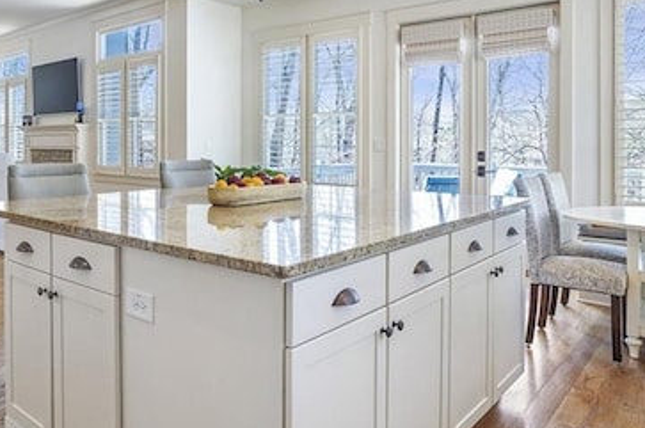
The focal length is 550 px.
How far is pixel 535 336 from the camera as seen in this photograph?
3726 mm

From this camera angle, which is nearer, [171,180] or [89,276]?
[89,276]

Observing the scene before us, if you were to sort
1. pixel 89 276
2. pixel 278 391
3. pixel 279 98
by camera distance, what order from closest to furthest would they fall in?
pixel 278 391
pixel 89 276
pixel 279 98

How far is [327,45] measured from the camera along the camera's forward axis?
556cm

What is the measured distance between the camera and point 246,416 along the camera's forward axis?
1.38 meters

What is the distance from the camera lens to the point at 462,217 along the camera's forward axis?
2.11 m

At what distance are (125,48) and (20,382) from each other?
5277mm

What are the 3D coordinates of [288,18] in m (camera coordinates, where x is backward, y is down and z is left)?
(-5.77, -2.10, 0.37)

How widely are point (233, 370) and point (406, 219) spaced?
88 centimetres

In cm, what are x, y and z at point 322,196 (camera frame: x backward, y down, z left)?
(-284, -10, 1)

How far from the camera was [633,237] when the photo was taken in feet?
11.0

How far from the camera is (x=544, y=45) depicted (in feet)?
14.8

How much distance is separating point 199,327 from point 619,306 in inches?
108

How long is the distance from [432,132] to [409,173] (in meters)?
0.42

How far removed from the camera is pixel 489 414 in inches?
104

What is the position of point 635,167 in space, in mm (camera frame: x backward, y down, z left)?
(-4312, -353, -2162)

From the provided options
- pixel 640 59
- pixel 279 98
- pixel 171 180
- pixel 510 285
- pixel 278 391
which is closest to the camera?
pixel 278 391

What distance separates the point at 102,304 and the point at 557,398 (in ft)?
7.14

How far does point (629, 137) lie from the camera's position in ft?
14.1

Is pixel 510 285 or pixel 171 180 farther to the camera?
pixel 171 180

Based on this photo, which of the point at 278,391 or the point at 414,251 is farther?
the point at 414,251

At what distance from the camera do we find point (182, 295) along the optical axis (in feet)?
4.79

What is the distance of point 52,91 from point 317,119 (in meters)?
4.01
